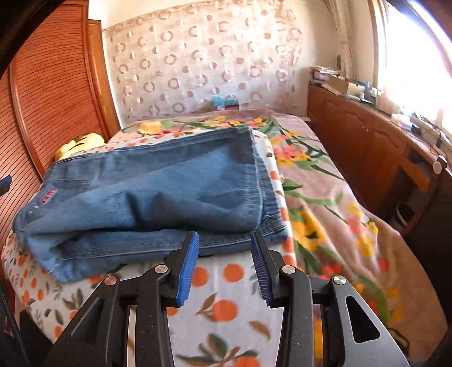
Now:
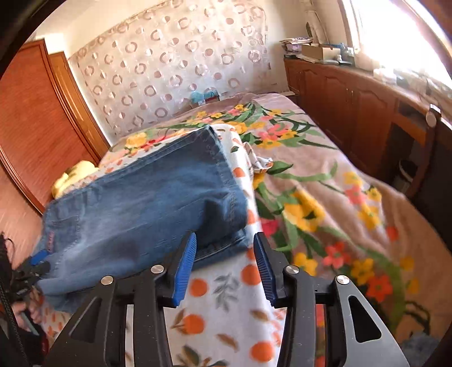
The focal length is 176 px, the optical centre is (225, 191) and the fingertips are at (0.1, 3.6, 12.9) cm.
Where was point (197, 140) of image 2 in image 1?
[237, 136]
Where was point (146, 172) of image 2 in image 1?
[179, 154]
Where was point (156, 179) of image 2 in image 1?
[186, 162]
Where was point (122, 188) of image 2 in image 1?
[148, 163]
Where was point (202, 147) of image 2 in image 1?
[239, 144]
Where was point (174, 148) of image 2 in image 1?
[213, 138]
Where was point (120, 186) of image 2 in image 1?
[146, 161]
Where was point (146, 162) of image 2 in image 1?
[180, 143]
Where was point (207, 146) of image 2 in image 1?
[244, 145]
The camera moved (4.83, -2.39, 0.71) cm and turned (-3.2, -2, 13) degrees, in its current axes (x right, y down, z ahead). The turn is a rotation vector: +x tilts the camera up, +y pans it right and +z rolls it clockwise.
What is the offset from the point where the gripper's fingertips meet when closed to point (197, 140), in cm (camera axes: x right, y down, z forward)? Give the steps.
In image 1: (237, 136)
Lens distortion: small
Without the rotation = (237, 136) rotated by (3.2, 2, -13) degrees = (229, 123)
Parallax in x = 229 − 197 = 32 px
Pixels from centre = 229 − 225 = 4 px
Depth = (focal length × move right − pixels from centre × move ahead) / parallax = (176 × 4.83 − 4 × 0.71) / 32 = (850.08 − 2.84) / 32 = 847.24 / 32 = 26.5 cm
Right of the camera ≈ -4.5 cm
Down from the camera ≈ -8.0 cm
Offset = (right, down, depth) − fingertips = (-4.5, -8.0, 26.5) − (0.1, 3.6, 12.9) = (-4.6, -11.6, 13.6) cm
Would closing now pinch that exact spot? no
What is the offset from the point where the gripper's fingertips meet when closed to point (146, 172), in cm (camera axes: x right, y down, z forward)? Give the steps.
In image 1: (179, 154)
Lens distortion: too large to triangulate
Estimated depth ≈ 26.6 cm
Right of the camera ≈ -12.9 cm
Down from the camera ≈ -3.0 cm
Offset = (right, down, depth) − fingertips = (-12.9, -3.0, 26.6) − (0.1, 3.6, 12.9) = (-13.0, -6.6, 13.7) cm
Would closing now pinch that exact spot? no
